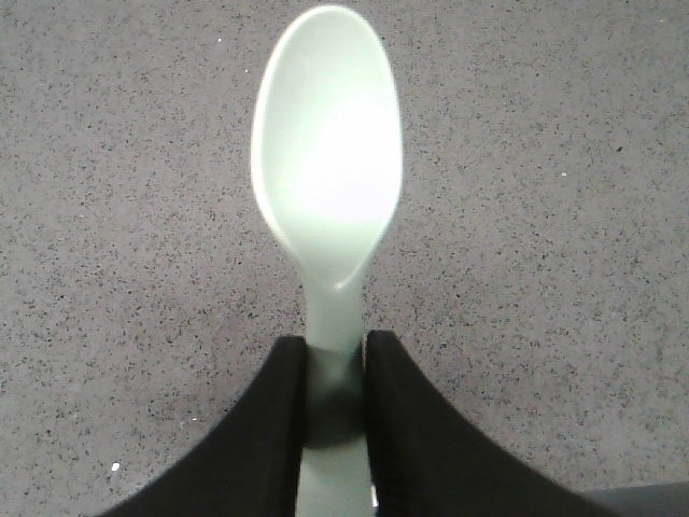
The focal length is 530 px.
Distance (the surface at (536, 207), the surface at (519, 378)): 0.131 m
depth to the surface at (349, 459): 0.113 m
lens-to-surface at (89, 93) distance: 0.429 m
distance camera to the surface at (346, 354): 0.114 m
